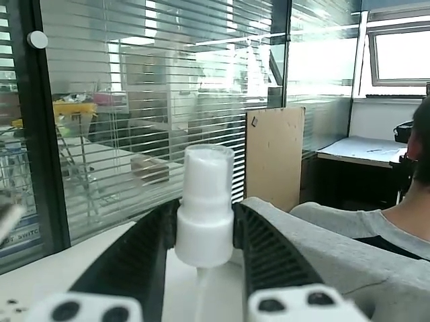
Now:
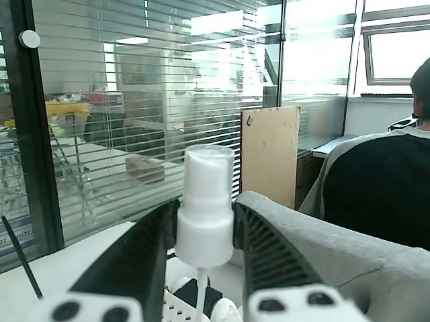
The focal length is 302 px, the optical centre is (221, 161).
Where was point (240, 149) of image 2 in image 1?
[244, 149]
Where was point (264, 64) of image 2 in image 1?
[268, 65]
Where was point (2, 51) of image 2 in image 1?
[10, 52]
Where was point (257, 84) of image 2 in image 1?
[262, 85]
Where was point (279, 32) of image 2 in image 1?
[284, 32]
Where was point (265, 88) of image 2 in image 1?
[269, 88]
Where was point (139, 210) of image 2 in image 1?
[143, 211]
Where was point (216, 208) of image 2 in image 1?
moved
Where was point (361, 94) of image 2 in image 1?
[366, 95]
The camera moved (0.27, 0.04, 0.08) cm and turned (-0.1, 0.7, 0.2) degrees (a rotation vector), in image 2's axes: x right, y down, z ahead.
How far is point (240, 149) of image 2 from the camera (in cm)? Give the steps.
Same point in image 1: (244, 149)
Lens distortion: small
With the camera's turn undone = (244, 149) rotated by (0.1, -0.7, -0.2) degrees = (240, 148)
Disparity in y = 148 - 149 = -1 px, too small to triangulate
Depth by eye ≈ 107.0 cm
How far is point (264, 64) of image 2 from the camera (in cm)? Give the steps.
Same point in image 1: (268, 65)
Lens distortion: small
With the camera's turn undone = (268, 65) rotated by (0.1, -0.7, -0.2) degrees = (264, 64)
Disparity in x = 264 - 264 = 0 px, too small to triangulate
Depth by eye ≈ 111.5 cm
